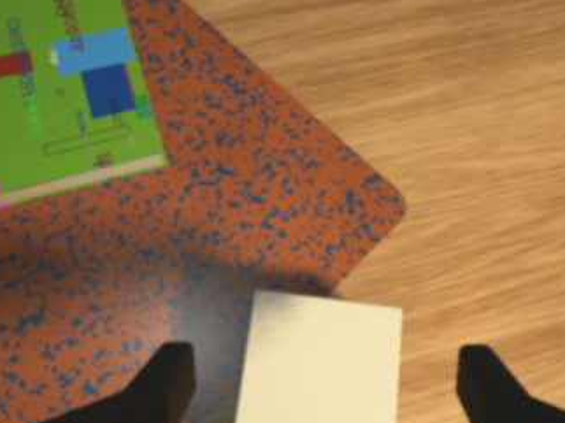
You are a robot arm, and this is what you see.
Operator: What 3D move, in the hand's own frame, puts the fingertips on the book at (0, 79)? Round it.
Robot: That's 17 centimetres to the left, 8 centimetres up and 16 centimetres forward.
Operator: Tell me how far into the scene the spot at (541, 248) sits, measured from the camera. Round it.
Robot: 28 centimetres.
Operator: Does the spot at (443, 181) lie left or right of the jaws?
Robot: Confirmed: right.
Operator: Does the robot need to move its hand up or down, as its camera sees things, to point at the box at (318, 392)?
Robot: Go down.
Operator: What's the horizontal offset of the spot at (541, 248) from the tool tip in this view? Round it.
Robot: 11 centimetres to the right, approximately.
